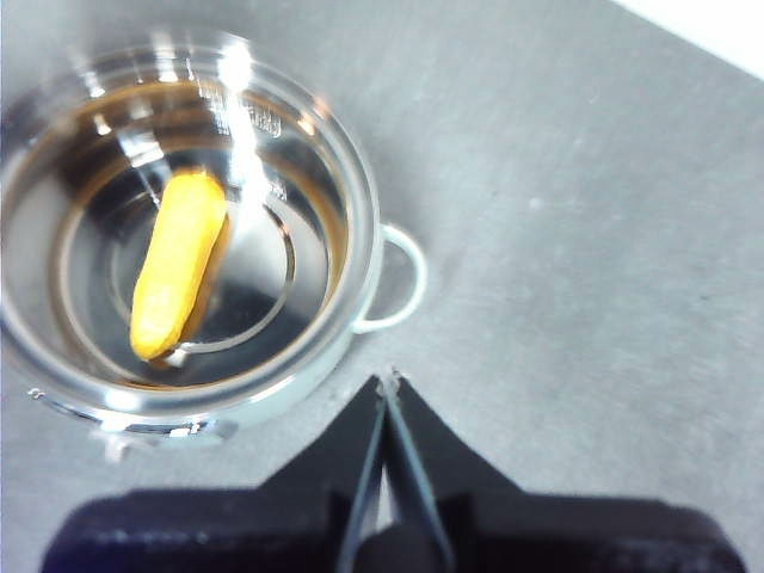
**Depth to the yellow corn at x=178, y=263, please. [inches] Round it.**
Looks like 14 inches.

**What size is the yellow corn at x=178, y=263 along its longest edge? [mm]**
around 134 millimeters

